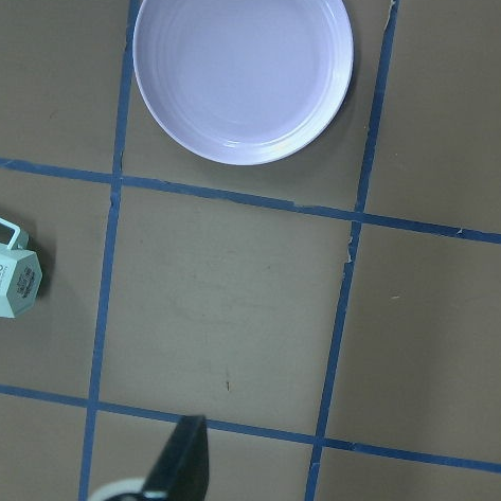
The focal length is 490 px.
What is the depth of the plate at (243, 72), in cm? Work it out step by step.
Real size ≈ 19.5 cm
Edges: (137, 78), (350, 78)
Size in the image = 350 − 137 = 213 px
Depth = focal length × real size / size in the image = 490 × 19.5 / 213 = 44.9 cm
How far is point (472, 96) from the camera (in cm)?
46.7
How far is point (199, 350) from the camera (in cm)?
50.8
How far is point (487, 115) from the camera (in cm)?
46.9
